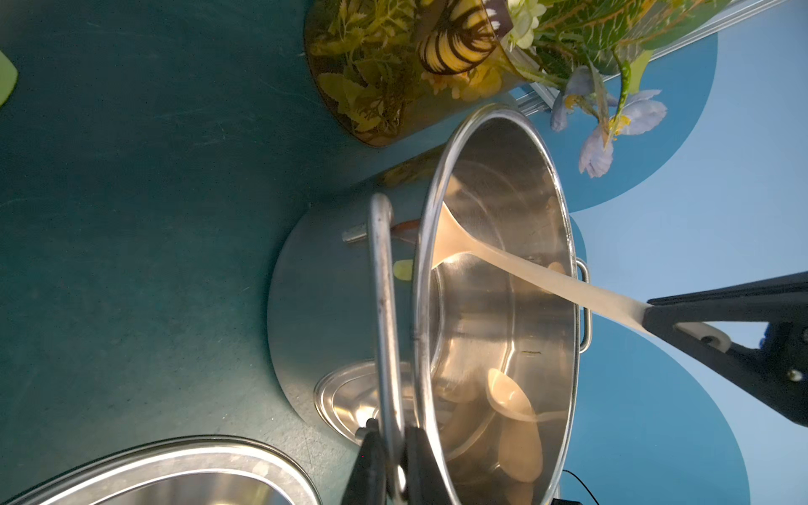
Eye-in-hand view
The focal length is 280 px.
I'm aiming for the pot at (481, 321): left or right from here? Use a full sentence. For alignment with the pot at (481, 321), the direction of travel is right.
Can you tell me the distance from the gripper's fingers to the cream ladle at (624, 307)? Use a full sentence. The cream ladle at (624, 307) is located 17.8 centimeters from the end effector's fingertips.
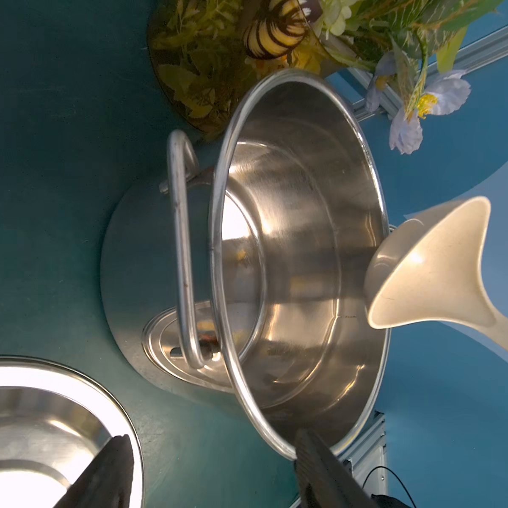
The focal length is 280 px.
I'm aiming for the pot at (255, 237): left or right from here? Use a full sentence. For alignment with the pot at (255, 237), the direction of travel is right.
